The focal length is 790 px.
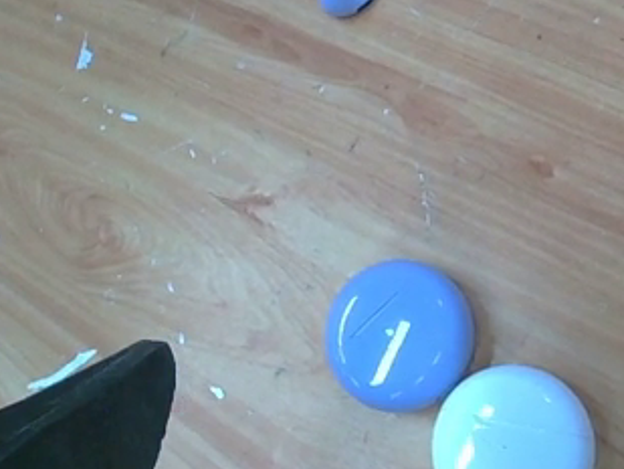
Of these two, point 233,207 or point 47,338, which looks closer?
point 233,207

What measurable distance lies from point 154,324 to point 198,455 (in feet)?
0.178

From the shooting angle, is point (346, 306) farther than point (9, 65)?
No

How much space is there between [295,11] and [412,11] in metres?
0.050

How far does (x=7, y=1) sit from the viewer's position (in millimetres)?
398

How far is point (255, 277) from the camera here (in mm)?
299

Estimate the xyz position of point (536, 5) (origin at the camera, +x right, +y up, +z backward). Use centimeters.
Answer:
(8.1, 8.3, -27.7)

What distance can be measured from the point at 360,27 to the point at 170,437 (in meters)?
0.170

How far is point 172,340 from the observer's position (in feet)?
1.009

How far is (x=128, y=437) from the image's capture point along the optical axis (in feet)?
0.446

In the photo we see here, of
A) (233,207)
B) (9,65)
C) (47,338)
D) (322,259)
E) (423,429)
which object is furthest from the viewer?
(9,65)

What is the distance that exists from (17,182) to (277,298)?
14.2 centimetres

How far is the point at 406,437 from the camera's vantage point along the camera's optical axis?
0.843 ft

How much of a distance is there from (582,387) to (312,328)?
0.097m

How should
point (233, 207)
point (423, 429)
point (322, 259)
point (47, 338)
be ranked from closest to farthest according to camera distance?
1. point (423, 429)
2. point (322, 259)
3. point (233, 207)
4. point (47, 338)

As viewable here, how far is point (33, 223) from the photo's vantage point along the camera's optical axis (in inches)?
13.92

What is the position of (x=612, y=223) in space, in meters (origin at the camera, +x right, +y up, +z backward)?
(0.098, 0.004, -0.245)

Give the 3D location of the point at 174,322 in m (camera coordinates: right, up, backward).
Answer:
(-0.051, -0.034, -0.309)

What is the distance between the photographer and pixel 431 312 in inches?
9.64

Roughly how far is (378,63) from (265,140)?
0.053 metres

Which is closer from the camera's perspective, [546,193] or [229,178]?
[546,193]

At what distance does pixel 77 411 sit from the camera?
0.118m

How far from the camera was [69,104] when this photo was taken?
363mm
